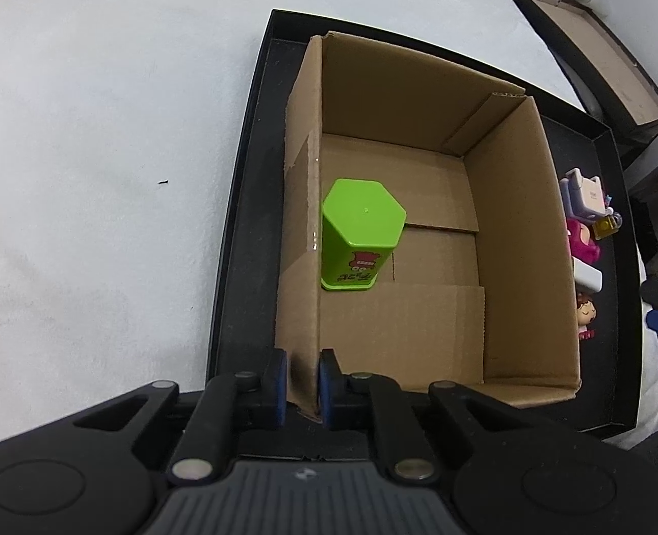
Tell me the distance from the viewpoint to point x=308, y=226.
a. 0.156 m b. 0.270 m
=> a.
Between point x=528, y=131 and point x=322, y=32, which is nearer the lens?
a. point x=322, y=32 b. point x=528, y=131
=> b.
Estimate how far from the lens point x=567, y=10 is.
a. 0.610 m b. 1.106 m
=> a.
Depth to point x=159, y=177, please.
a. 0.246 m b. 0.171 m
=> a.
